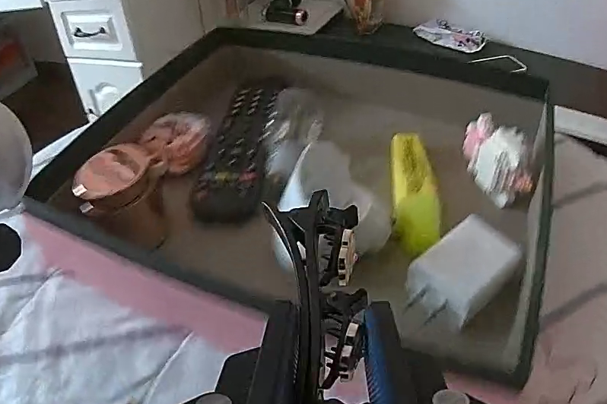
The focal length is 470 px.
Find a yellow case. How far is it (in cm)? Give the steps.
Location: (413, 186)
Endpoints: (391, 196), (439, 193)
Size in pixels = sqrt((439 - 391)^2 + (196 - 193)^2) = 48 px
Actual size ≈ 2.9 cm
Depth = focal length * actual size / size in pixels = 470 * 2.9 / 48 = 28.4 cm
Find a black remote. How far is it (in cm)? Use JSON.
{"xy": [233, 158], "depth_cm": 30.6}
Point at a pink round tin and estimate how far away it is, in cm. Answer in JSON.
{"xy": [117, 180], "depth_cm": 23.8}
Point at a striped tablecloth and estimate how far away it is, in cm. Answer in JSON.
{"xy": [48, 362], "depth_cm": 21.2}
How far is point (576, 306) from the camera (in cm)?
22.6
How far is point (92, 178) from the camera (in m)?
0.240
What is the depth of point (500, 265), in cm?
22.3
